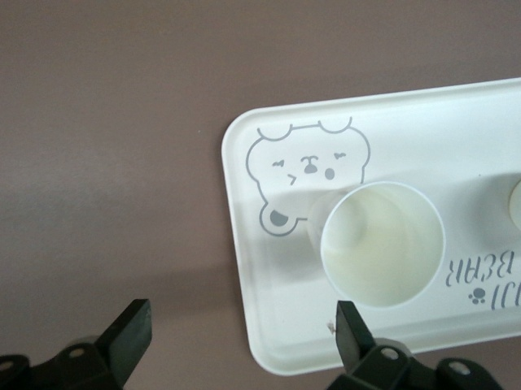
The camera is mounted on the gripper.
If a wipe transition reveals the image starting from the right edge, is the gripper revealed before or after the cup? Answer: after
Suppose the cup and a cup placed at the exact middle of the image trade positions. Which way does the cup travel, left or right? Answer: left
